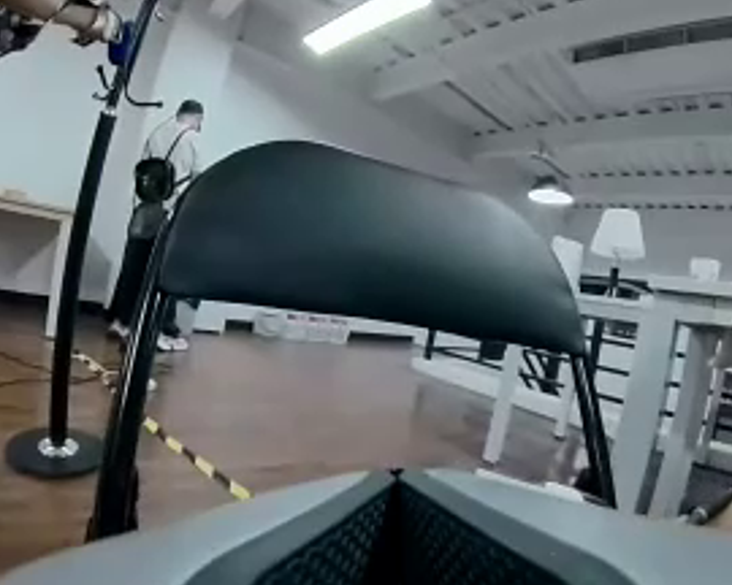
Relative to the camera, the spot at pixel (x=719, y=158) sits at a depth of 3592 mm.
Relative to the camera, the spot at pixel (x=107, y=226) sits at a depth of 2918 mm.
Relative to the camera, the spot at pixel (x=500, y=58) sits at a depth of 2923 mm.
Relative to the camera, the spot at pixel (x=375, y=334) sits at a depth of 4460 mm.
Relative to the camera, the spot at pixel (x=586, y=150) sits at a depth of 4312 mm.
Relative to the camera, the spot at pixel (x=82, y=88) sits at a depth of 2593 mm.
